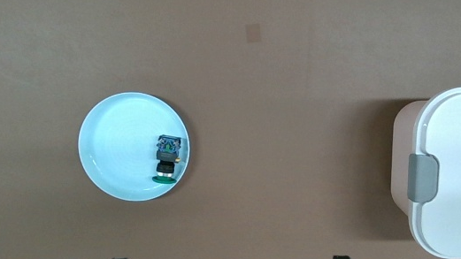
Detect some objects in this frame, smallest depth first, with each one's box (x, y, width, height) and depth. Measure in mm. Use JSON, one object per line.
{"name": "small toy figure", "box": [152, 135, 29, 49], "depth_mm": 561}
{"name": "light blue plate", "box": [78, 93, 112, 109], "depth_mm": 580}

